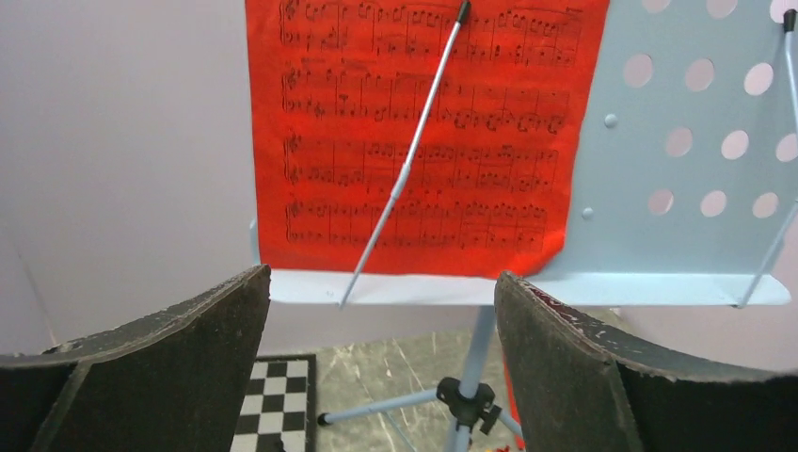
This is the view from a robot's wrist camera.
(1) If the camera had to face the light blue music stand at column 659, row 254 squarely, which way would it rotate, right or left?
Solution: Right.
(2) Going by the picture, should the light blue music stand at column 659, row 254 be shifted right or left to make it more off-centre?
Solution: Right.
